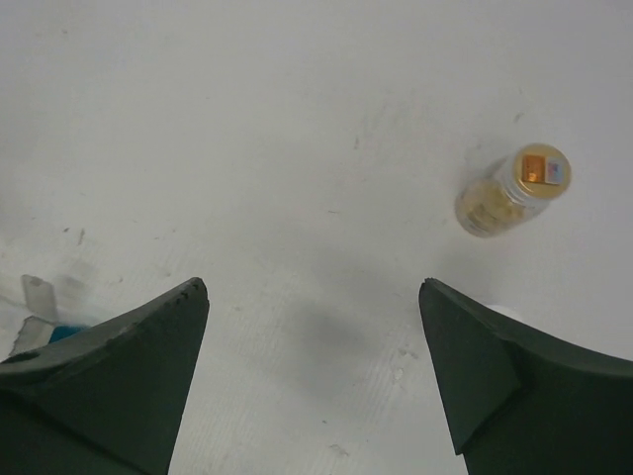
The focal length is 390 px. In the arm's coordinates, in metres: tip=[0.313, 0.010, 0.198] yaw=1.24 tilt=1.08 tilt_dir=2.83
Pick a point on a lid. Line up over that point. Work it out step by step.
Lid: pixel (541, 170)
Going straight down, the gripper lands at: (325, 303)
Offset right in the image ~ 0.141 m
Offset up in the image ~ 0.080 m
Image right, in the arm's axes = (cos(yaw), sin(yaw)) = (cos(1.24), sin(1.24)) = (0.325, 0.946)
Image up, in the arm's axes = (-sin(yaw), cos(yaw)) = (-0.946, 0.325)
Move = offset right * image right + offset up * image up = 0.141 * (0.325, 0.946) + 0.080 * (-0.946, 0.325) = (-0.030, 0.159) m
Target = tip + move = (0.313, 0.010) + (-0.030, 0.159) = (0.283, 0.169) m
Distance to move = sqrt((-0.030)**2 + 0.159**2) = 0.162 m
Lined up before moving (within 0.02 m)? 0.162 >= 0.02, so no
